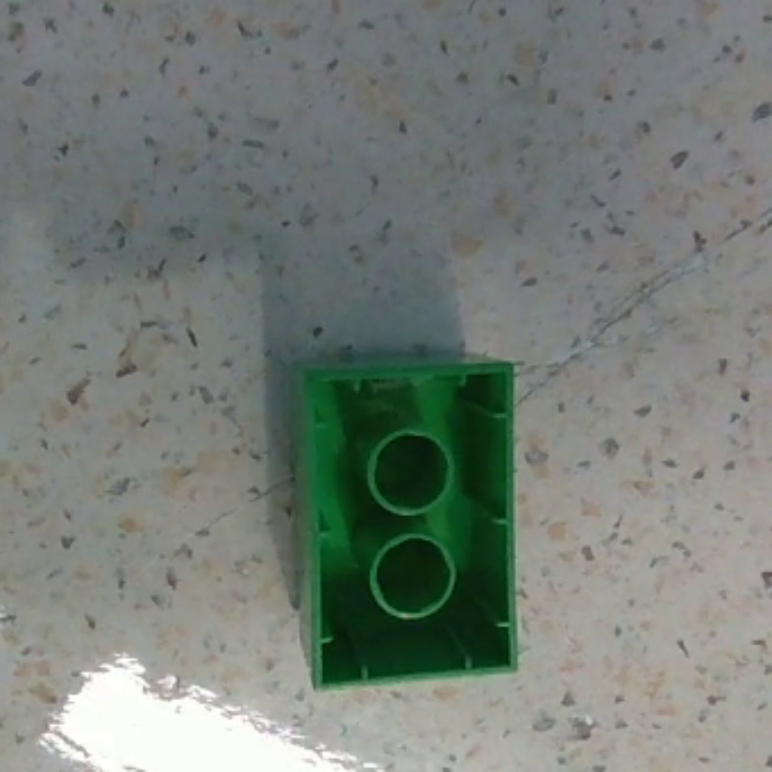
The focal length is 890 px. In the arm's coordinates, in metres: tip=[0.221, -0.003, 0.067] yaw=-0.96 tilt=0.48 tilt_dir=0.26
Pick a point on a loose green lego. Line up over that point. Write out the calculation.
Loose green lego: pixel (412, 518)
Spot straight below the gripper: (294, 534)
Error right in the picture ≈ 0.018 m
Error up in the picture ≈ 0.002 m
Picture right, in the arm's axes = (cos(yaw), sin(yaw)) = (cos(-0.96), sin(-0.96)) = (0.574, -0.819)
Picture up, in the arm's axes = (-sin(yaw), cos(yaw)) = (0.819, 0.574)
Move = error right * picture right + error up * picture up = 0.018 * (0.574, -0.819) + 0.002 * (0.819, 0.574) = (0.012, -0.014) m
Target = tip + move = (0.221, -0.003) + (0.012, -0.014) = (0.233, -0.017) m
Distance to move = sqrt(0.012^2 + (-0.014)^2) = 0.018 m
Lined up before moving (within 0.02 m)? 0.018 < 0.02, so yes
